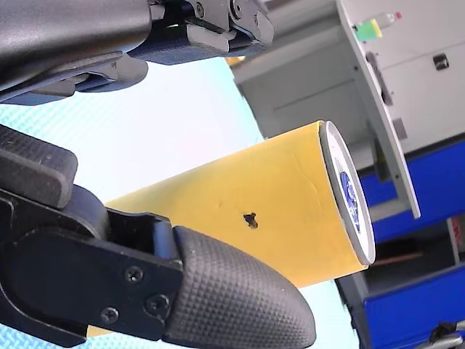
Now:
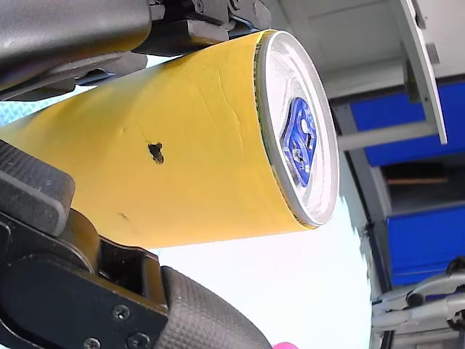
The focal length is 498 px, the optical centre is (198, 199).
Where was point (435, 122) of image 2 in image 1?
[407, 198]
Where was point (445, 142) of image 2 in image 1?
[418, 215]
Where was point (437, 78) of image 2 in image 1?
[406, 154]
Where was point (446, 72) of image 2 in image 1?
[414, 147]
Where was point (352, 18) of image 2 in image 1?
[317, 105]
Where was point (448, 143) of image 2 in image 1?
[422, 216]
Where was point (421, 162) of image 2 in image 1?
[394, 241]
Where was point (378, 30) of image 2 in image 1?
[344, 113]
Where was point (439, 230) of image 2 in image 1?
[419, 303]
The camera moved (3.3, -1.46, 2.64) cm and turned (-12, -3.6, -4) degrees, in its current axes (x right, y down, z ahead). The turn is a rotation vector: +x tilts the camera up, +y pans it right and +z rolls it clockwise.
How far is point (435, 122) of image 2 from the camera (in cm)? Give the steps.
Match in image 1: (407, 198)
Lens distortion: too large to triangulate
Estimated depth ≈ 167.0 cm
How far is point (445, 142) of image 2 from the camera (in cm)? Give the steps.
Match in image 1: (418, 215)
Lens distortion: too large to triangulate
Estimated depth ≈ 168.1 cm
